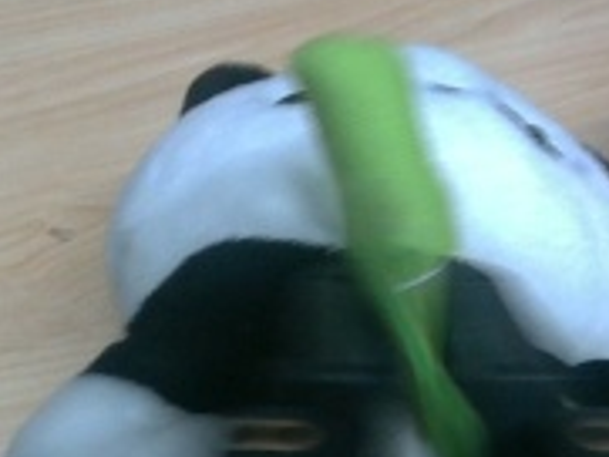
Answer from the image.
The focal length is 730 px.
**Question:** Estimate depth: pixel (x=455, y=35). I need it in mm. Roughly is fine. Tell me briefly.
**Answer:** It's roughly 365 millimetres from the lens.

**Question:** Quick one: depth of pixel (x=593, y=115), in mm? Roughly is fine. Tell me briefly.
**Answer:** It's roughly 329 millimetres from the lens.

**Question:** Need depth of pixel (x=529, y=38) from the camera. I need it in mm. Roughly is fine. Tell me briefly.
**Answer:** Maybe 367 millimetres.

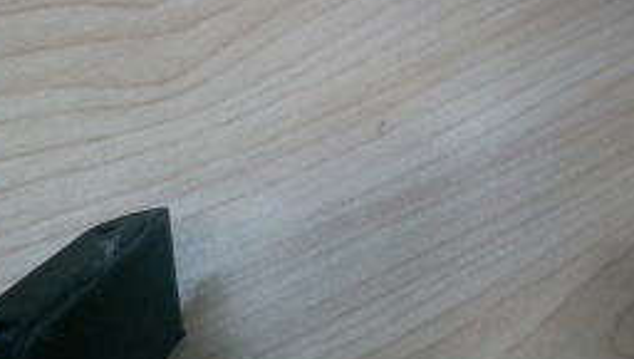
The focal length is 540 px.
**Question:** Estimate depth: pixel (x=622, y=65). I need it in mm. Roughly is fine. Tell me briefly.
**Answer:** It's roughly 120 millimetres from the lens.

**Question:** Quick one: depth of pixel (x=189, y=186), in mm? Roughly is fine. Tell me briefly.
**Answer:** It's roughly 114 millimetres from the lens.

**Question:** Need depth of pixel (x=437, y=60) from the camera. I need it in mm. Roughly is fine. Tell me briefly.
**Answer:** Maybe 125 millimetres.

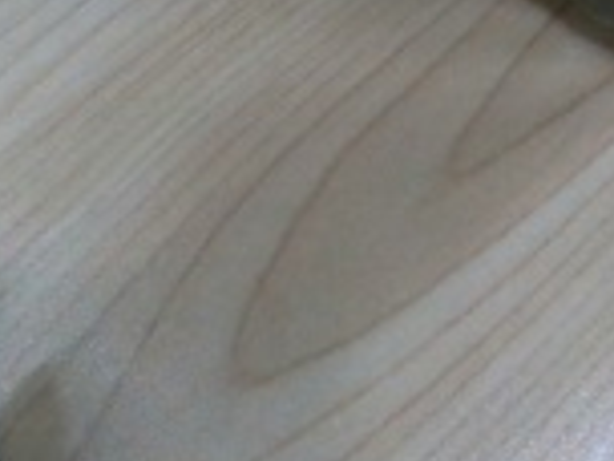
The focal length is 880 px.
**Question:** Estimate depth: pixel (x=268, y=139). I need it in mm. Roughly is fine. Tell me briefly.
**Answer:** It's roughly 118 millimetres from the lens.

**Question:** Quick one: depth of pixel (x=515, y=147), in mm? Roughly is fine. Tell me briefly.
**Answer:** It's roughly 119 millimetres from the lens.

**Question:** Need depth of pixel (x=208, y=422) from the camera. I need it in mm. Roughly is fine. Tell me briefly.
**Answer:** Maybe 99 millimetres.

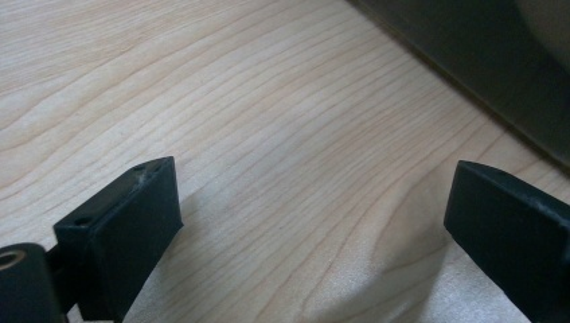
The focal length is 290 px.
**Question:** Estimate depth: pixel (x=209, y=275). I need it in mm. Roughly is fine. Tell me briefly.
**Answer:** It's roughly 91 millimetres from the lens.

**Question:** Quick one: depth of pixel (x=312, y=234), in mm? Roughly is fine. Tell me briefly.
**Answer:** It's roughly 98 millimetres from the lens.

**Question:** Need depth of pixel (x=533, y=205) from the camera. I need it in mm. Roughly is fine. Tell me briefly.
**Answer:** Maybe 63 millimetres.

